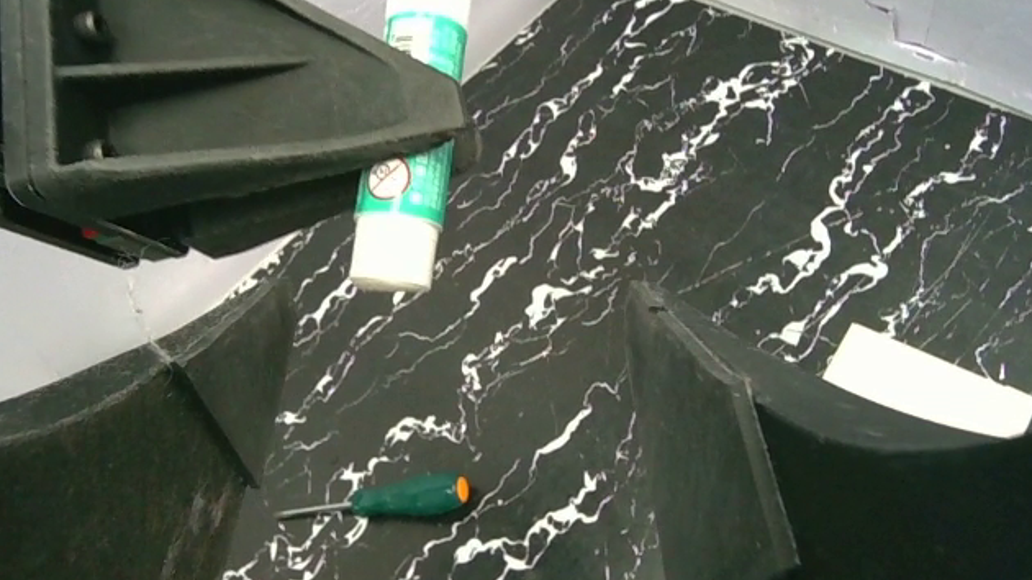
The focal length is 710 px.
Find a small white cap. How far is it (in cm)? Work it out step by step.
Location: (397, 238)
Edges: (354, 249), (435, 259)
Size in pixels = √((435 − 354)² + (259 − 249)²) = 82 px
Actual size ≈ 1.7 cm
Depth = focal length × actual size ÷ size in pixels = 710 × 1.7 ÷ 82 = 14.7 cm
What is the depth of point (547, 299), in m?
0.579
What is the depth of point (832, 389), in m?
0.089
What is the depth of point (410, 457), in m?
0.535
